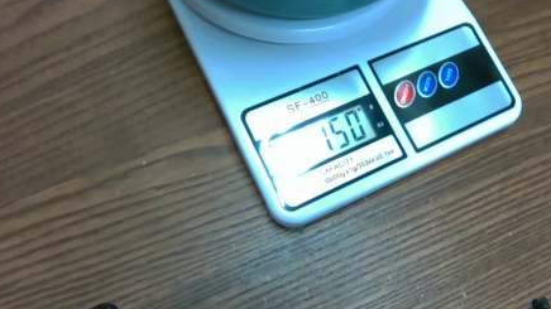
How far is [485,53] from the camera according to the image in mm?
221

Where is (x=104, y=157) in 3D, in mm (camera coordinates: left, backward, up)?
(87, -224, -2)

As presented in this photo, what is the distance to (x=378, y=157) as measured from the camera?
203 mm

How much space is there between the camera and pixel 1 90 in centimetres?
24.1

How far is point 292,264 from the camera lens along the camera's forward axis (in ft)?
0.654

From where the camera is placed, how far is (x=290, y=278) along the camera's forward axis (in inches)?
7.75

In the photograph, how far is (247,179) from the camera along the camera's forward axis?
21.7 cm

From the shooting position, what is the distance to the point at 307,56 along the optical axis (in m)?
0.219

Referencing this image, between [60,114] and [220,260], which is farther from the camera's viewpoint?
[60,114]

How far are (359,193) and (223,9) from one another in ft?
0.373

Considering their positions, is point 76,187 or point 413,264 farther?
point 76,187

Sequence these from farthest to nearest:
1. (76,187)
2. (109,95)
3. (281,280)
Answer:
(109,95)
(76,187)
(281,280)

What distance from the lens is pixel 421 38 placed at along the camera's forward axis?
0.223 m

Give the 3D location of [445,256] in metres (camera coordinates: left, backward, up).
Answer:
(-0.087, -0.198, -0.052)

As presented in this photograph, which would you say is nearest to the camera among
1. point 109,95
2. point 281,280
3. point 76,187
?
point 281,280

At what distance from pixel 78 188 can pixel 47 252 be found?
34 mm

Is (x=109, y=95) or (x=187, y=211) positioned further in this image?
(x=109, y=95)

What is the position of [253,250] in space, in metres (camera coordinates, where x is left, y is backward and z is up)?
(0.010, -0.203, -0.047)

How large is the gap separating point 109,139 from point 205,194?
6.0 cm

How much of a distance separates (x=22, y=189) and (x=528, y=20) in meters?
0.310

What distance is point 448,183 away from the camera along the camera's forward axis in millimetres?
213

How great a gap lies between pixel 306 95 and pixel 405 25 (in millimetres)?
70

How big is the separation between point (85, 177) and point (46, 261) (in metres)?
0.044
